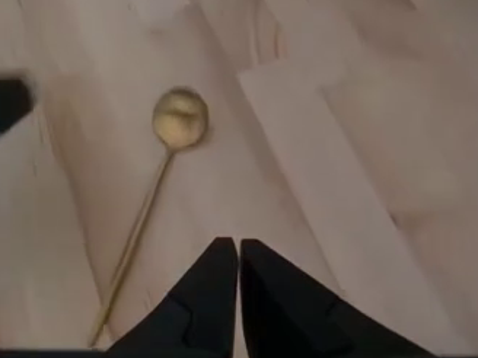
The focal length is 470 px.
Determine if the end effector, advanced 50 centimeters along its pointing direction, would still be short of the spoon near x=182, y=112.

No

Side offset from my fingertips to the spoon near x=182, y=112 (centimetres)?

Left 2.2 centimeters

